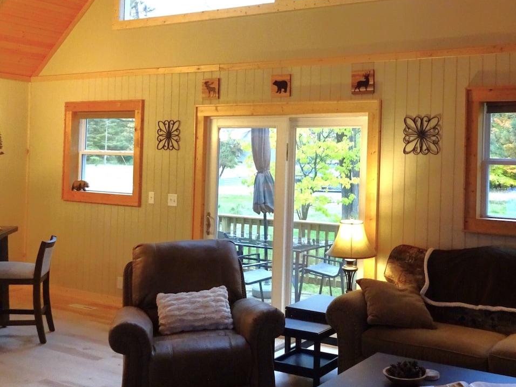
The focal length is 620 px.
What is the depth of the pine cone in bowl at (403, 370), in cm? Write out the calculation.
Opposite edges: (386, 369), (426, 369)
Physical span ≈ 19.1 cm
Apparent span = 426 - 386 = 40 px
Depth = focal length · physical span / apparent span = 620 · 19.1 / 40 = 296.1 cm
